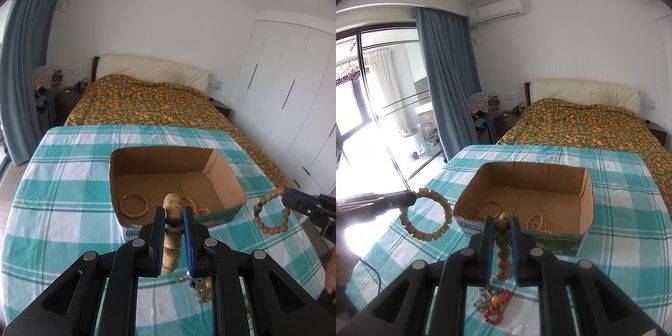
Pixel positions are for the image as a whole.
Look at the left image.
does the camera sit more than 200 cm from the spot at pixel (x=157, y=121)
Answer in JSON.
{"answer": false}
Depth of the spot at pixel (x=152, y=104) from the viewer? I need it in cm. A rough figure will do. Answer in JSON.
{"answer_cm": 169}
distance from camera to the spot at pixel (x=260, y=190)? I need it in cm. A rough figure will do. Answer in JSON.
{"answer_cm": 50}
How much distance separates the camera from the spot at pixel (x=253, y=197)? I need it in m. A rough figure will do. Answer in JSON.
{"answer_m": 0.47}
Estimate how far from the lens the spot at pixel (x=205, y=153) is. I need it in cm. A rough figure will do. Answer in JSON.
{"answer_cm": 46}
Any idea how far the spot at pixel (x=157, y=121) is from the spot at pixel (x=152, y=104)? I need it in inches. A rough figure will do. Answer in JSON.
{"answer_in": 16}
